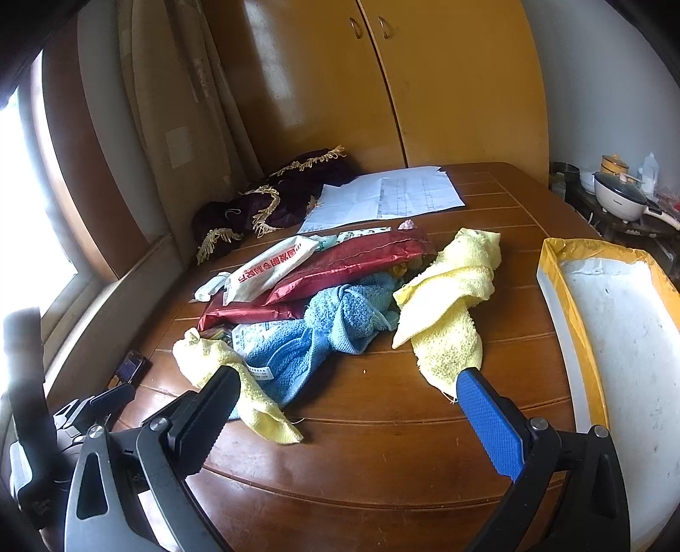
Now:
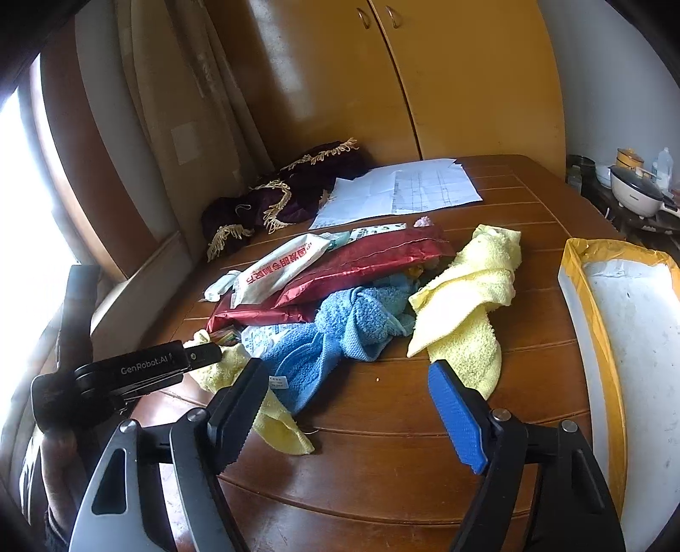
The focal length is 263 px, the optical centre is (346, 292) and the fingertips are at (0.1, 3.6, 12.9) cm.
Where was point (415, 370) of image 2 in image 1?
[401, 361]
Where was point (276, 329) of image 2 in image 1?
[266, 326]
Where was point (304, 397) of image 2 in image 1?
[294, 388]
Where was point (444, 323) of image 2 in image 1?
[426, 316]
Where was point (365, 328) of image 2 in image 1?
[352, 322]
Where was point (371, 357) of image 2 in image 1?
[358, 350]
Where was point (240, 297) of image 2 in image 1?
[232, 295]
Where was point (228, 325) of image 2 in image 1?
[218, 323]
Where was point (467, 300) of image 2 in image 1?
[448, 295]
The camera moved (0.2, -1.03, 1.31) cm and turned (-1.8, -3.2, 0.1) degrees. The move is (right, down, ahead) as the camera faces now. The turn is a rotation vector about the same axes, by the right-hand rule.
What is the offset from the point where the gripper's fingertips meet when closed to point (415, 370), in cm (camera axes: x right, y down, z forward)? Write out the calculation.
In image 1: (401, 361)
Lens distortion: small
Corrected for the turn = (401, 361) rotated by (1.8, 3.2, -0.1) degrees = (416, 353)
Shift in y = 353 - 370 = -17 px
Pixels from centre = 353 - 292 = 61 px
Depth = (focal length × move down - pixels from centre × move ahead) / shift = (263 × (-1.03) - 61 × 1.31) / (-17) = (-270.89 - 79.91) / (-17) = -350.8 / (-17) = 20.6 cm
Right of the camera ≈ 5.8 cm
Down from the camera ≈ 6.5 cm
From the fingertips = (right, down, depth) - fingertips = (5.8, 6.5, 20.6) - (0.1, 3.6, 12.9) = (5.7, 2.9, 7.7) cm
Is that point where the fingertips would close? no
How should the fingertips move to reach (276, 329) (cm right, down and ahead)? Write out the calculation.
In image 1: (266, 326)
Lens distortion: small
Corrected for the turn = (266, 326) rotated by (1.8, 3.2, -0.1) degrees = (282, 317)
Shift in y = 317 - 329 = -12 px
Pixels from centre = 317 - 292 = 25 px
Depth = (focal length × move down - pixels from centre × move ahead) / shift = (263 × (-1.03) - 25 × 1.31) / (-12) = (-270.89 - 32.75) / (-12) = -303.64 / (-12) = 25.3 cm
Right of the camera ≈ -7.0 cm
Down from the camera ≈ 3.8 cm
From the fingertips = (right, down, depth) - fingertips = (-7.0, 3.8, 25.3) - (0.1, 3.6, 12.9) = (-7.1, 0.2, 12.4) cm
Is that point where the fingertips would close? no
